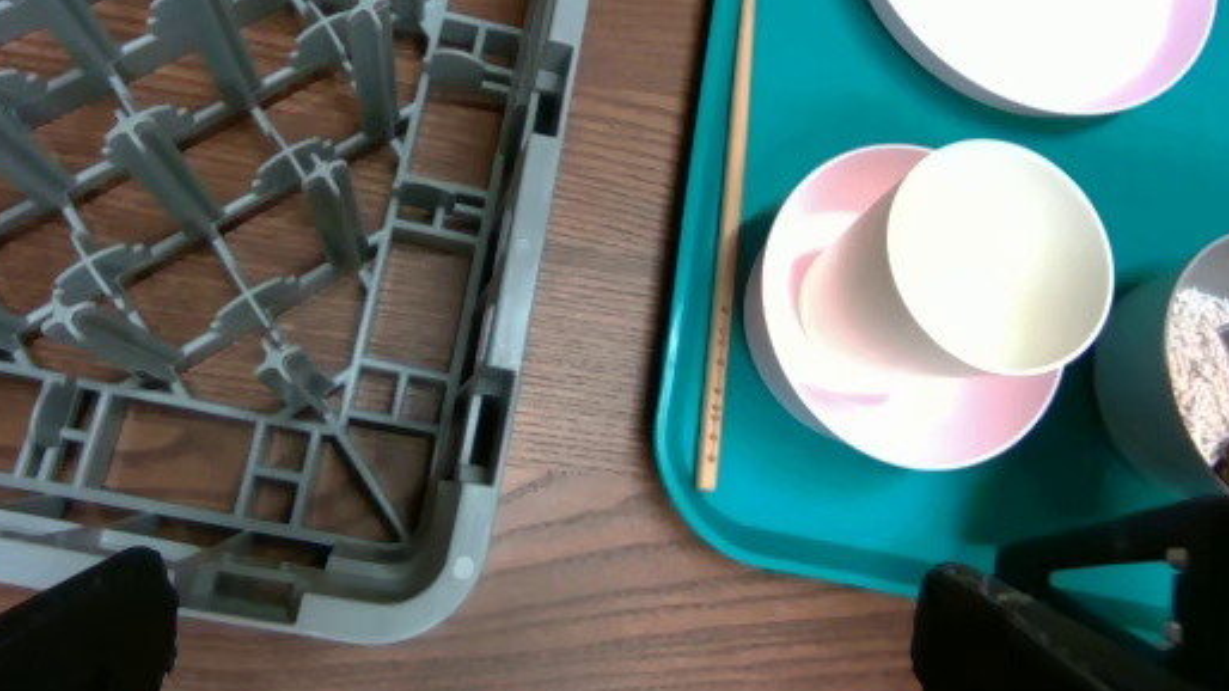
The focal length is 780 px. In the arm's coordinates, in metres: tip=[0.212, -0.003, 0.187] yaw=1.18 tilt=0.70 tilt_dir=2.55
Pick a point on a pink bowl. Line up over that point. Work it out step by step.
Pink bowl: pixel (931, 424)
Going straight down, the gripper lands at: (478, 544)
Offset right in the picture ~ 0.169 m
Offset up in the picture ~ 0.038 m
Picture right, in the arm's axes = (cos(yaw), sin(yaw)) = (cos(1.18), sin(1.18)) = (0.381, 0.925)
Picture up, in the arm's axes = (-sin(yaw), cos(yaw)) = (-0.925, 0.381)
Move = offset right * picture right + offset up * picture up = 0.169 * (0.381, 0.925) + 0.038 * (-0.925, 0.381) = (0.029, 0.171) m
Target = tip + move = (0.212, -0.003) + (0.029, 0.171) = (0.241, 0.168) m
Length of the move = sqrt(0.029**2 + 0.171**2) = 0.173 m
Lined up to begin with (within 0.02 m)? 0.173 >= 0.02, so no
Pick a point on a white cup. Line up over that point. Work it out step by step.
White cup: pixel (957, 290)
Going straight down, the gripper lands at: (478, 544)
Offset right in the picture ~ 0.144 m
Offset up in the picture ~ 0.073 m
Picture right, in the arm's axes = (cos(yaw), sin(yaw)) = (cos(1.18), sin(1.18)) = (0.381, 0.925)
Picture up, in the arm's axes = (-sin(yaw), cos(yaw)) = (-0.925, 0.381)
Move = offset right * picture right + offset up * picture up = 0.144 * (0.381, 0.925) + 0.073 * (-0.925, 0.381) = (-0.013, 0.161) m
Target = tip + move = (0.212, -0.003) + (-0.013, 0.161) = (0.199, 0.158) m
Length of the move = sqrt((-0.013)**2 + 0.161**2) = 0.162 m
Lined up to begin with (within 0.02 m)? 0.162 >= 0.02, so no
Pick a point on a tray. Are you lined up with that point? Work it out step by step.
Tray: pixel (1191, 163)
Going straight down, the gripper lands at: (478, 544)
Offset right in the picture ~ 0.346 m
Offset up in the picture ~ 0.169 m
Picture right, in the arm's axes = (cos(yaw), sin(yaw)) = (cos(1.18), sin(1.18)) = (0.381, 0.925)
Picture up, in the arm's axes = (-sin(yaw), cos(yaw)) = (-0.925, 0.381)
Move = offset right * picture right + offset up * picture up = 0.346 * (0.381, 0.925) + 0.169 * (-0.925, 0.381) = (-0.024, 0.384) m
Target = tip + move = (0.212, -0.003) + (-0.024, 0.384) = (0.188, 0.381) m
Length of the move = sqrt((-0.024)**2 + 0.384**2) = 0.385 m
Lined up (within 0.02 m)? 0.385 >= 0.02, so no
